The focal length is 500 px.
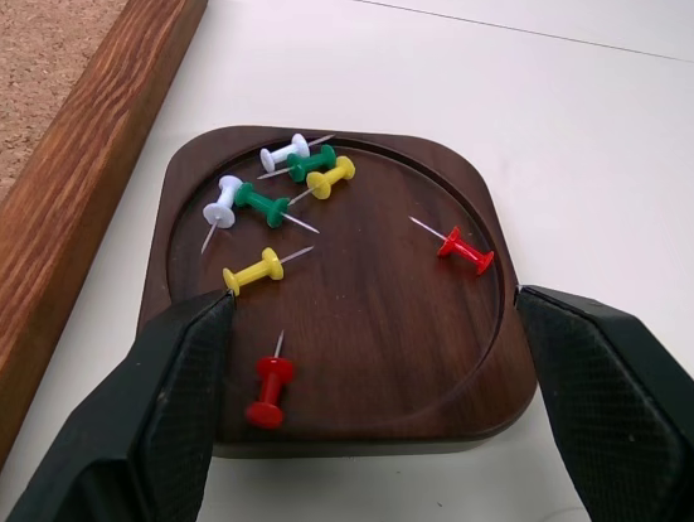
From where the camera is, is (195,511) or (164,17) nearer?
(195,511)

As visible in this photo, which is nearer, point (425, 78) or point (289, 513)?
point (289, 513)

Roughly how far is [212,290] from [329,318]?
0.093 feet

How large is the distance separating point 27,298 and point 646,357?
11.1cm

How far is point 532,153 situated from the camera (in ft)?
0.590

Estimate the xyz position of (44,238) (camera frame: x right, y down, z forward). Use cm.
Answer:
(-6.7, -0.5, 10.6)

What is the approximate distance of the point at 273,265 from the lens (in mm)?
120

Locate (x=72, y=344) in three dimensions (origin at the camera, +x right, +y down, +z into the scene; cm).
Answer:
(-6.2, 1.9, 10.9)

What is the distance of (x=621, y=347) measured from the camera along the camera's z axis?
0.235 ft

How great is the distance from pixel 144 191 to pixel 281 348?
2.47 inches

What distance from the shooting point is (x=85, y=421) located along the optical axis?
5.9 cm

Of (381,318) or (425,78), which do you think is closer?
(381,318)

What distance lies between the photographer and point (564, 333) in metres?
0.086

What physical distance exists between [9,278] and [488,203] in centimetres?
12.3

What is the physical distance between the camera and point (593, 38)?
236 mm

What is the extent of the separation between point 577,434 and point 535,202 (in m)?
0.102

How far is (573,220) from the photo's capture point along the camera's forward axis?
0.164 m

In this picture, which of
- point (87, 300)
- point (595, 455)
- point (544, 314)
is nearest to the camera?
point (595, 455)

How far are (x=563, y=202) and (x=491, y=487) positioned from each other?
0.100 meters

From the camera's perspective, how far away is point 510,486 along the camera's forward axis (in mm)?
110

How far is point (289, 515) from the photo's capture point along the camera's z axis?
0.324 feet

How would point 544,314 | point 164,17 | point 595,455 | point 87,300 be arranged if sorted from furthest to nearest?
point 164,17
point 87,300
point 544,314
point 595,455

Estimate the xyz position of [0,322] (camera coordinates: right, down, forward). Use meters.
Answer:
(-0.068, 0.012, 0.094)
